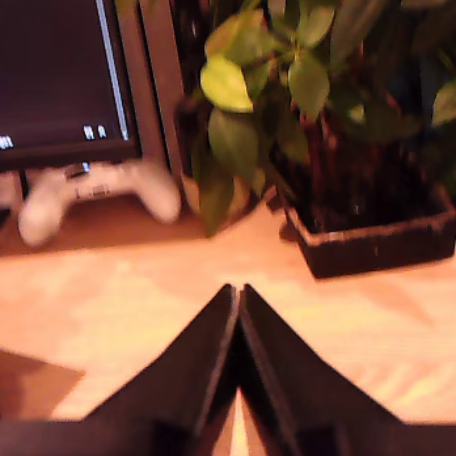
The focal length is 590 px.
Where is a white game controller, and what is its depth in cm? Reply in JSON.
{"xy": [60, 186], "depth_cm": 59.4}
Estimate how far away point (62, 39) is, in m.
0.431
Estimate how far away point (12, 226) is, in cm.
62.6
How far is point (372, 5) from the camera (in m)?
0.377
